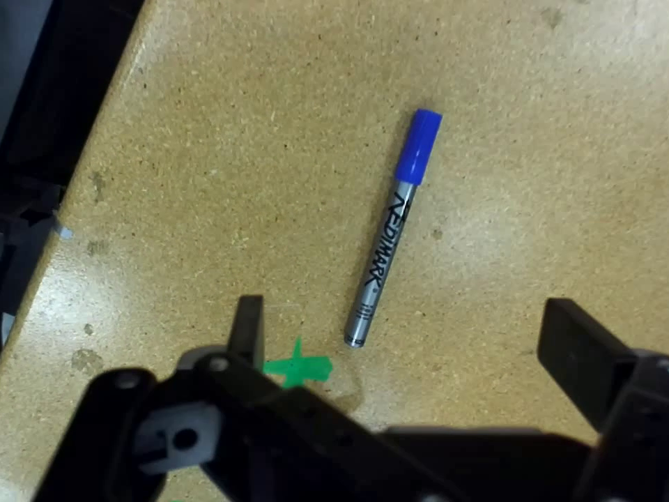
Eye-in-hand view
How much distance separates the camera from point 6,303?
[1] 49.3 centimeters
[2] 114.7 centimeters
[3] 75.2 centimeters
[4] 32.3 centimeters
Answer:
[4]
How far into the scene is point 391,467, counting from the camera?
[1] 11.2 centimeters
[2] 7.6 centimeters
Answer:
[2]
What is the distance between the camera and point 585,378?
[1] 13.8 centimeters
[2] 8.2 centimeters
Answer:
[1]
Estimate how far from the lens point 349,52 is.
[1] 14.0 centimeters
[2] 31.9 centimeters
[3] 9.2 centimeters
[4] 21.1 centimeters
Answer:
[2]
